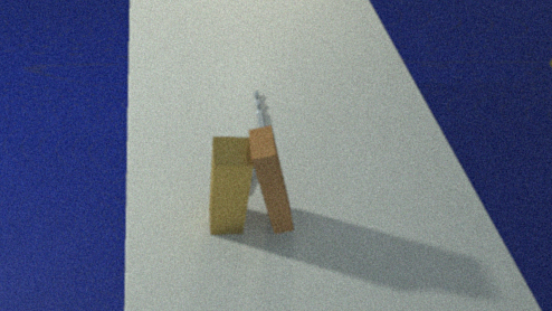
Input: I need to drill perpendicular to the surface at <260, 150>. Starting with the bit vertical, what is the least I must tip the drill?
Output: ~17 deg
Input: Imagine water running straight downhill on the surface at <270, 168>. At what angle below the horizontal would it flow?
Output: ~90 deg
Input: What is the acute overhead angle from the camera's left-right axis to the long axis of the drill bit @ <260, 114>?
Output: ~81 deg
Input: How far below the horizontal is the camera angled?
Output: ~46 deg
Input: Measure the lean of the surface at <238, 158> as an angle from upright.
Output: ~90 deg
